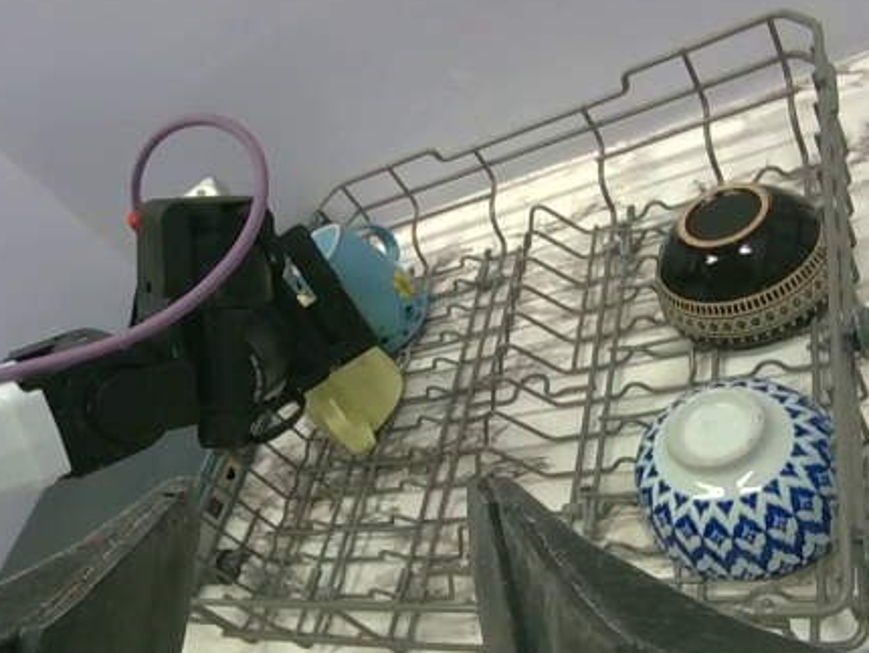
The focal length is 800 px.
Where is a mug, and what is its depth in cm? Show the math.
Position in the image: (391, 300)
Edges: (346, 226), (414, 334)
Span in pixels = √((414 − 346)² + (334 − 226)²) = 128 px
Physical span ≈ 10.9 cm
Depth = focal length × physical span / span in pixels = 800 × 10.9 / 128 = 68.1 cm
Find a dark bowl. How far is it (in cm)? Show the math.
Position in the image: (740, 280)
Edges: (740, 184), (740, 344)
Span in pixels = 344 − 184 = 160 px
Physical span ≈ 9.8 cm
Depth = focal length × physical span / span in pixels = 800 × 9.8 / 160 = 49.0 cm
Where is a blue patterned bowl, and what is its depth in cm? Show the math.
Position in the image: (736, 459)
Edges: (734, 379), (734, 579)
Span in pixels = 579 − 379 = 200 px
Physical span ≈ 10.4 cm
Depth = focal length × physical span / span in pixels = 800 × 10.4 / 200 = 41.6 cm
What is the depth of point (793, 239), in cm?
46.3
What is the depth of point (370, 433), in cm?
62.2
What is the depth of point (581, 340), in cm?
58.7
